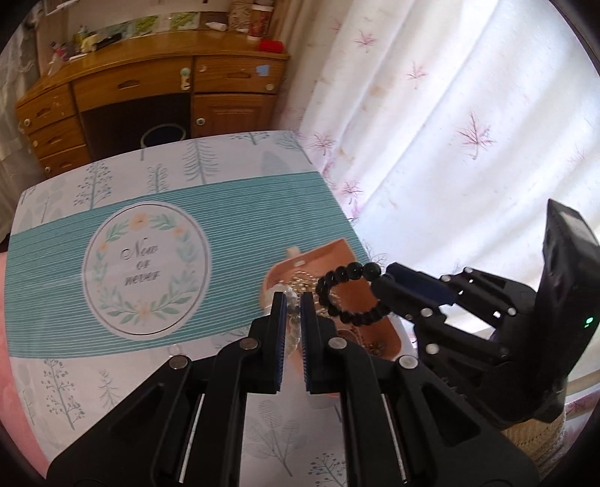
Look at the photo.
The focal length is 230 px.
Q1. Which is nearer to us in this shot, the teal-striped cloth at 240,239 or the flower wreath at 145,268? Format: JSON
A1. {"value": "flower wreath"}

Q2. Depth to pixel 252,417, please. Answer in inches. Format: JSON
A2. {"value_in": 8.2}

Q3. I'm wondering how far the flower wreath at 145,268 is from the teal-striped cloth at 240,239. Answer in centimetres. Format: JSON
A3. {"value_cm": 14.2}

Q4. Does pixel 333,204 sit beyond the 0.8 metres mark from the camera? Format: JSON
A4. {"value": false}

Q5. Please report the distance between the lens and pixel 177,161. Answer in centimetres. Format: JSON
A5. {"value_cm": 36.5}

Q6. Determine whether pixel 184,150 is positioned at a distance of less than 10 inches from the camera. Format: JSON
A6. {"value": false}

